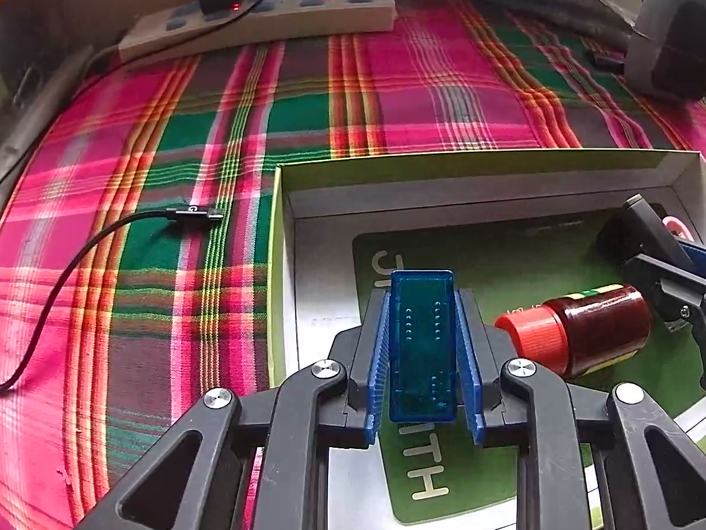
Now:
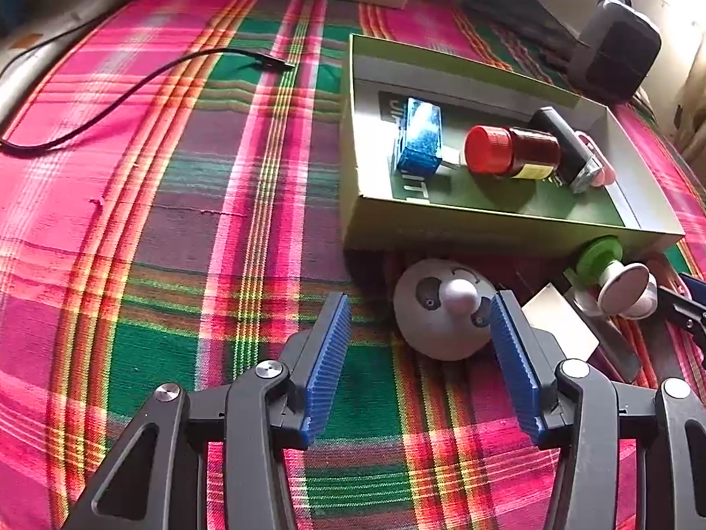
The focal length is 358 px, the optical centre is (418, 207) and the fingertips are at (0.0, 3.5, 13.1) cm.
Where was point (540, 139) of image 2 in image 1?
[613, 311]
